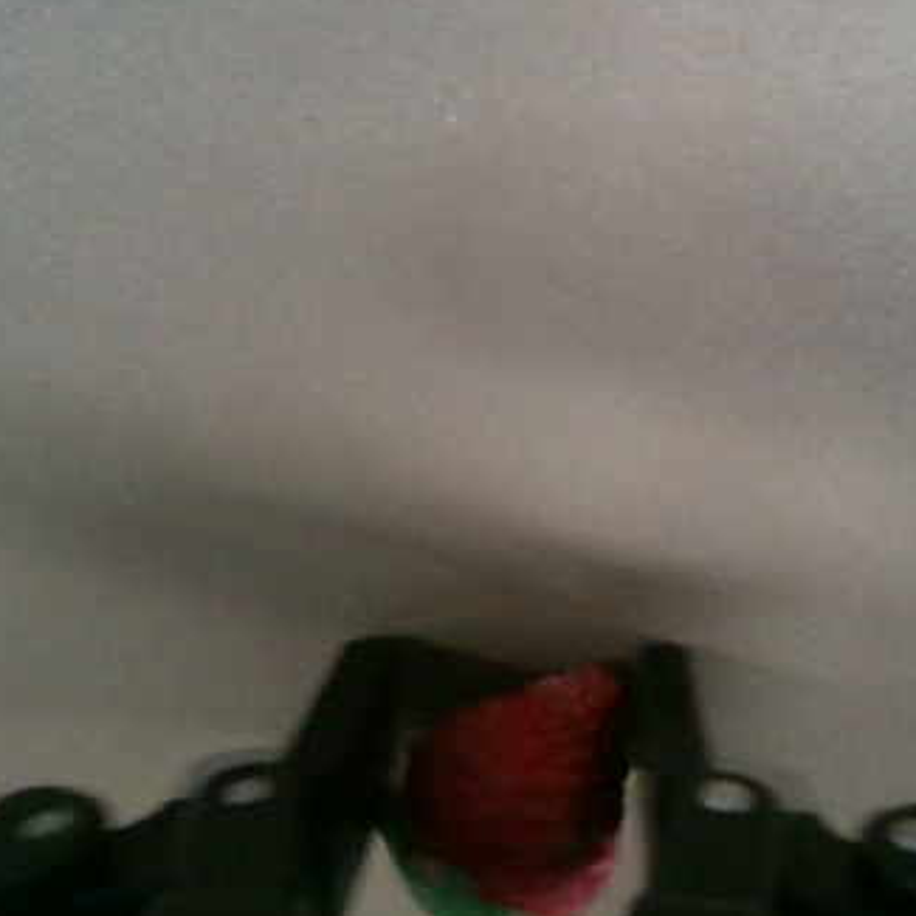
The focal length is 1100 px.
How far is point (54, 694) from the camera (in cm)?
15.4
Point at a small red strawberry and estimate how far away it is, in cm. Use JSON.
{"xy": [503, 830], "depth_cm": 13.6}
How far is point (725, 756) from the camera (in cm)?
15.1
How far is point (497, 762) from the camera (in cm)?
13.8
